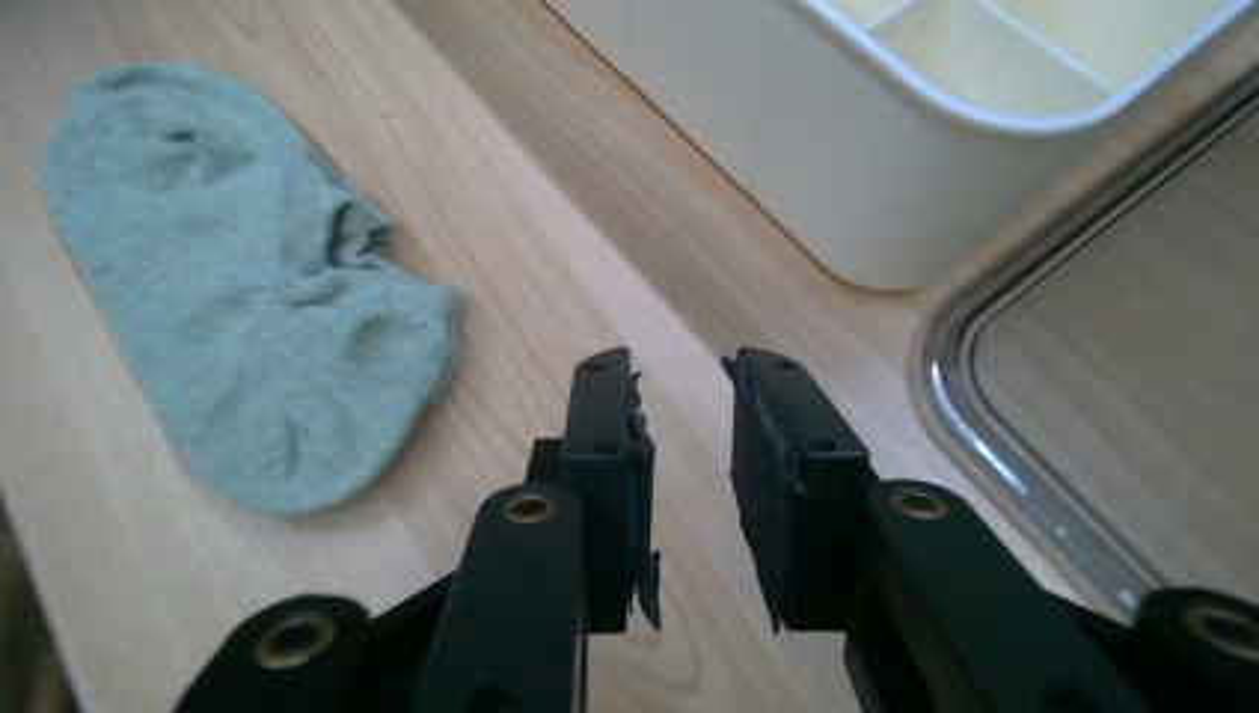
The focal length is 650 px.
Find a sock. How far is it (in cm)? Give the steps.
Position in the image: (244, 280)
Endpoints: (130, 371), (343, 181)
Size in pixels = √((343 − 130)² + (371 − 181)²) = 285 px
Real size ≈ 8.0 cm
Distance = focal length × real size ÷ size in pixels = 650 × 8.0 ÷ 285 = 18.2 cm
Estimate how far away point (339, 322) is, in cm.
17.6
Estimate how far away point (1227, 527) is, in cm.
16.5
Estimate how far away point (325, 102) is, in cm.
22.4
